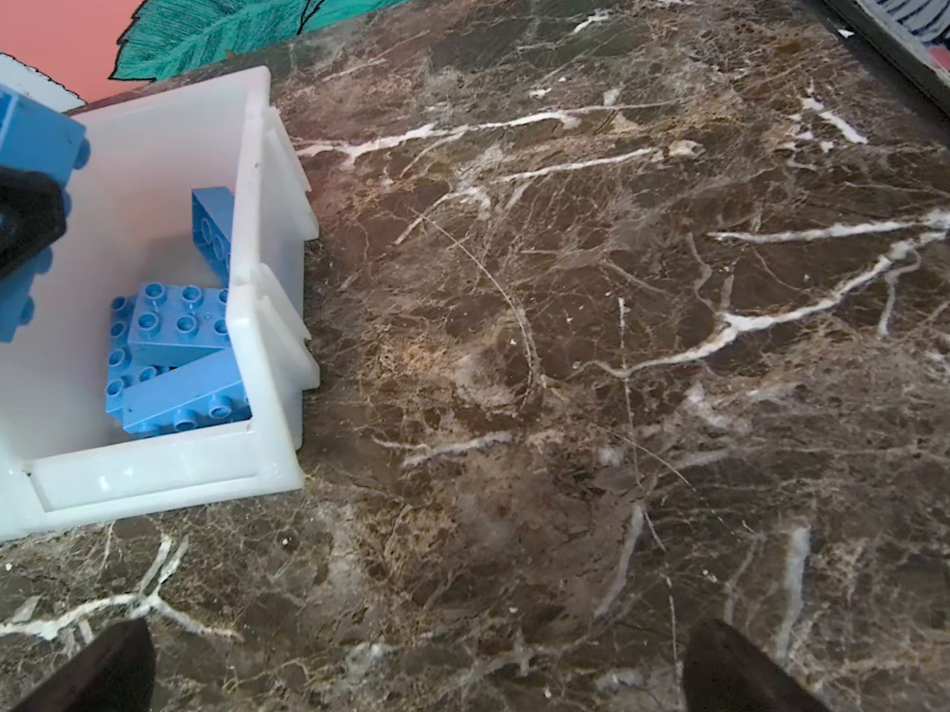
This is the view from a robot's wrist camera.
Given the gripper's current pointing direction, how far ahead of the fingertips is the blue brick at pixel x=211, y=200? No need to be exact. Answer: 22 centimeters.
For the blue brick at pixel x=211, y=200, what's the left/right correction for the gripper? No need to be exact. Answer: Left: 10 centimeters.
